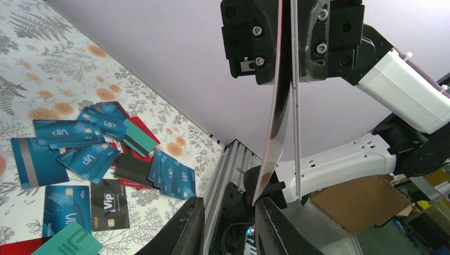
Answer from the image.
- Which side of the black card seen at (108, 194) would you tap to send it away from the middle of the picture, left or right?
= right
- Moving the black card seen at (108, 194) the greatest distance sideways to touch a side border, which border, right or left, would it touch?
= right
